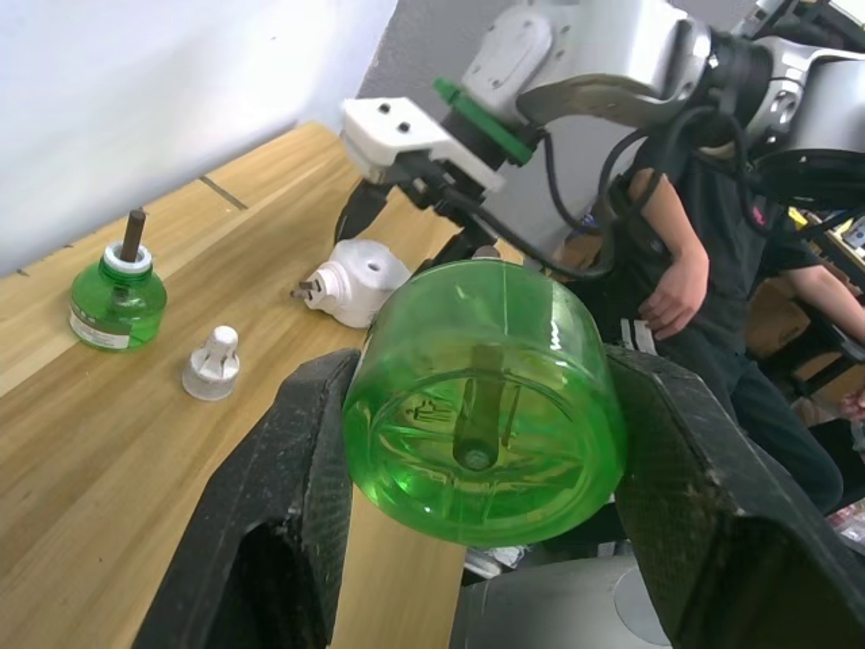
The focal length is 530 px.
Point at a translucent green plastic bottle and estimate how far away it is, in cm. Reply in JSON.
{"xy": [484, 433], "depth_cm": 8.1}
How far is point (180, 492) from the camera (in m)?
0.246
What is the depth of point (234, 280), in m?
0.352
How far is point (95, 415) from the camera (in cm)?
25.0
